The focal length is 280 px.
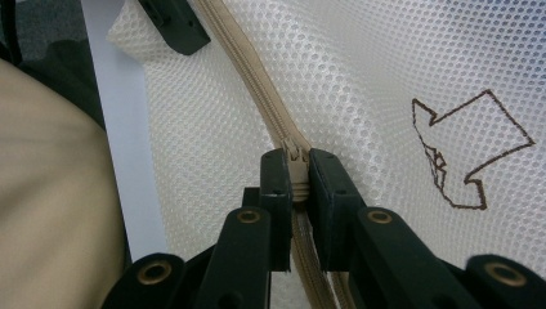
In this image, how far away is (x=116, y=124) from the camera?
0.530 ft

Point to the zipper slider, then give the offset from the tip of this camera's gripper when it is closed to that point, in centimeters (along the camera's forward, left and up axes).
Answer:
[295, 169], offset (-1.6, 0.1, 0.3)

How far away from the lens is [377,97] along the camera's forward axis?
0.390ft

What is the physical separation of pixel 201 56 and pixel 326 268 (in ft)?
0.425

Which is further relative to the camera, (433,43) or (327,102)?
(433,43)

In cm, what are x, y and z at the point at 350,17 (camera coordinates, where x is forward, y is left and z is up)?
(17.2, -4.9, 8.5)

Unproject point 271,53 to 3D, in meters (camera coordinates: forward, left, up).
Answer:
(0.106, 0.000, 0.039)

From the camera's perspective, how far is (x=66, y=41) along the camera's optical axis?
27.1 cm

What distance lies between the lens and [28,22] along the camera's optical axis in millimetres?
911

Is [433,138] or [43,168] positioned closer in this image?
[433,138]

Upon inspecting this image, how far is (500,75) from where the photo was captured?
5.96 inches

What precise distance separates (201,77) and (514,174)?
171 mm

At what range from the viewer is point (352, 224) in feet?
0.249

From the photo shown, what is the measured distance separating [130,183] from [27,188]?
3.11 inches

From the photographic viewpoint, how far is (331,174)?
0.084 meters

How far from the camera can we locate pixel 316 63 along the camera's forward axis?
0.331 feet

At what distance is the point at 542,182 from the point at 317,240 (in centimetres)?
13.0
